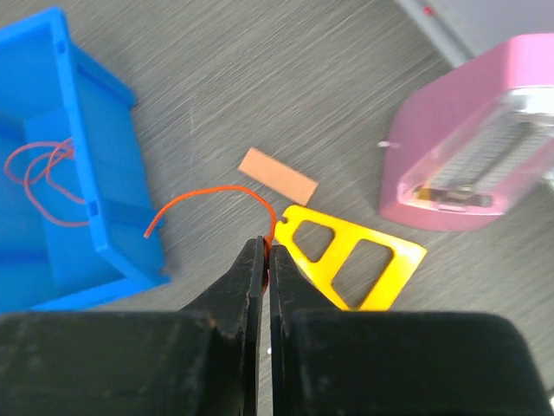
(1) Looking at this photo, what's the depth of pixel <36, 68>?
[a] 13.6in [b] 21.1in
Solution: a
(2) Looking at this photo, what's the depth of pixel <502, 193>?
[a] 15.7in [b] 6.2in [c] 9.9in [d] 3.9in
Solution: c
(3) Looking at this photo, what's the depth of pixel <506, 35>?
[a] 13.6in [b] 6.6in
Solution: a
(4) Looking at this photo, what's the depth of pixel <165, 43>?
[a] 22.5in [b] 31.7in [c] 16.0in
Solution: c
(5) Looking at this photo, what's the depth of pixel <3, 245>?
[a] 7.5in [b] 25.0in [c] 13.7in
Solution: c
